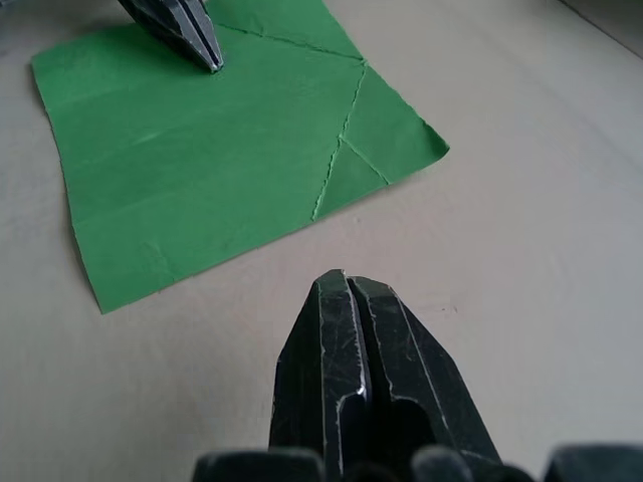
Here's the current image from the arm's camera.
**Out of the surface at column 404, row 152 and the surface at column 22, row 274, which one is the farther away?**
The surface at column 404, row 152.

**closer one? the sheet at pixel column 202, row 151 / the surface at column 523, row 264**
The surface at column 523, row 264.

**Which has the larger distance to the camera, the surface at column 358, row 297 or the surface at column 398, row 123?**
The surface at column 398, row 123.

